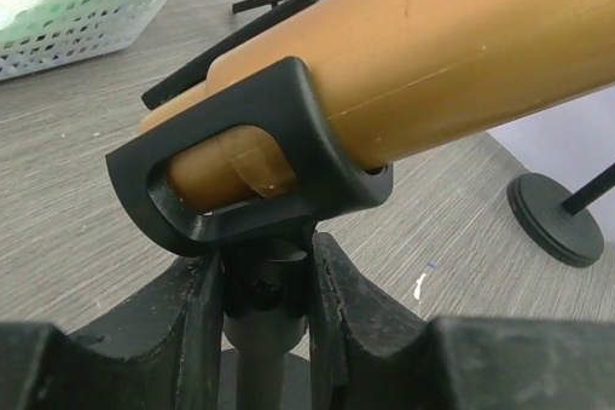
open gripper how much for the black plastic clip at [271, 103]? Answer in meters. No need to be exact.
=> 0.03
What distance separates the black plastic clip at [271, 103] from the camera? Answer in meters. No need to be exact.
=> 0.08
